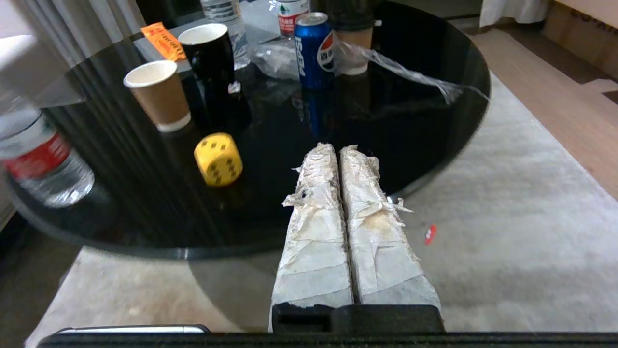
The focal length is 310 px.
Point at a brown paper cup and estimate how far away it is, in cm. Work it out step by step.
Position in the image: (159, 94)
Opposite edges: (147, 63), (167, 132)
Apparent size = √((167 − 147)² + (132 − 63)²) = 72 px
Real size ≈ 11.5 cm
Distance from the camera = focal length × real size / apparent size = 310 × 11.5 / 72 = 49.5 cm
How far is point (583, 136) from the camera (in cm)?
103.1
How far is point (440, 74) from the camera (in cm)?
56.2
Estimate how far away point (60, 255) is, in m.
0.908
